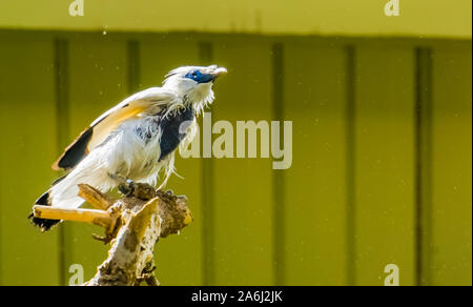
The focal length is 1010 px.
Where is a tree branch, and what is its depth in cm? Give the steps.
Location: (126, 230)
Opposite edges: (36, 216), (191, 220)
Apparent size = √((191 - 36)² + (220 - 216)²) = 155 px
True size ≈ 13.8 cm
Distance = focal length × true size / apparent size = 1010 × 13.8 / 155 = 89.9 cm
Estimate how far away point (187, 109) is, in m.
1.002
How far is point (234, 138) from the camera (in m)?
1.154
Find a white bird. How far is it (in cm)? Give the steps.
Location: (132, 139)
Opposite edges: (29, 217), (225, 69)
Apparent size = √((225 - 29)² + (217 - 69)²) = 246 px
True size ≈ 24.0 cm
Distance = focal length × true size / apparent size = 1010 × 24.0 / 246 = 98.5 cm
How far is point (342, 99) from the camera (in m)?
1.223
